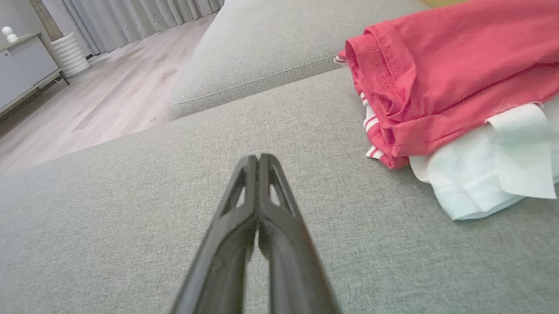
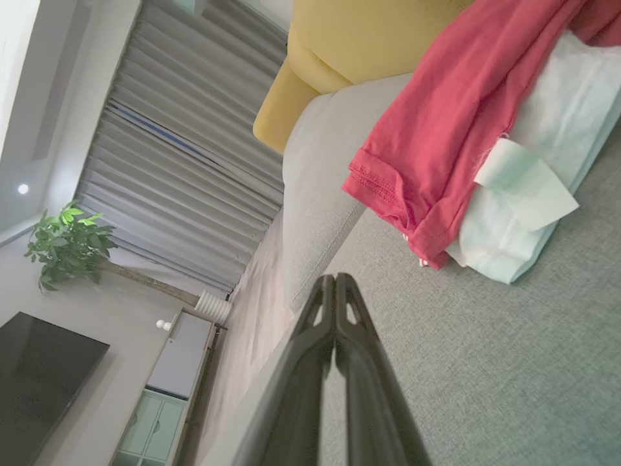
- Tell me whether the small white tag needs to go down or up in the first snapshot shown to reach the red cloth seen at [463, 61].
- up
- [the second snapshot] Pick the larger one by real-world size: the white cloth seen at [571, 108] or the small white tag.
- the white cloth
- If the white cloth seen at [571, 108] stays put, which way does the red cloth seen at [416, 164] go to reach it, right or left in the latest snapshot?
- right
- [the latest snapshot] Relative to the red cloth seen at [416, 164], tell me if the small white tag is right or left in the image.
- right
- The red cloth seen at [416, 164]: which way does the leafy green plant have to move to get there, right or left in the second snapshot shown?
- right
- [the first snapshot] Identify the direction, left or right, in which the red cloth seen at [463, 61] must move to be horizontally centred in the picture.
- left
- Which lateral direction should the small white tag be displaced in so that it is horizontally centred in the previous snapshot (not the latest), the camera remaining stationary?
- left
